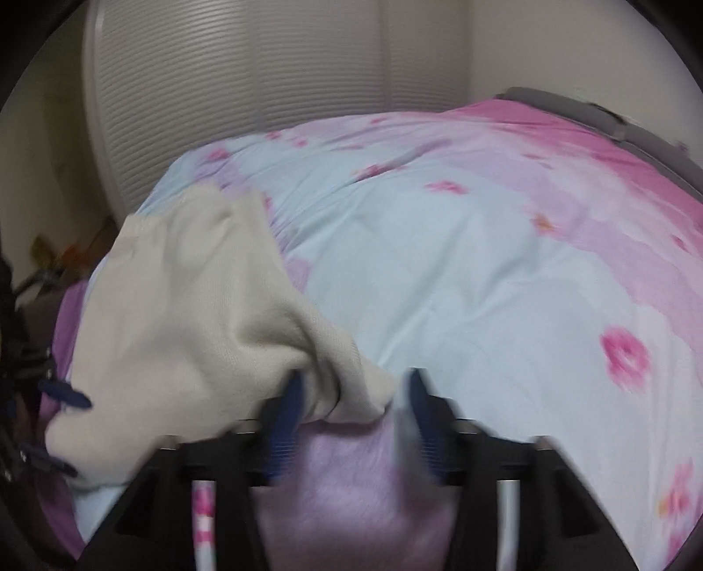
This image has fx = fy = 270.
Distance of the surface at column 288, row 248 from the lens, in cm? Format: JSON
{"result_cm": 26}
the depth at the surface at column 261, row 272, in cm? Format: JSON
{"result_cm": 13}
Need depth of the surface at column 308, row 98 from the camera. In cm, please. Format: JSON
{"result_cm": 123}
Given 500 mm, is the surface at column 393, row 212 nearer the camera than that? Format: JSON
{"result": true}
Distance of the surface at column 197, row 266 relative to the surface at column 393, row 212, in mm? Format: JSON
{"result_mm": 185}
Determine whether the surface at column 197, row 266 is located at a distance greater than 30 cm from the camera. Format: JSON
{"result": false}
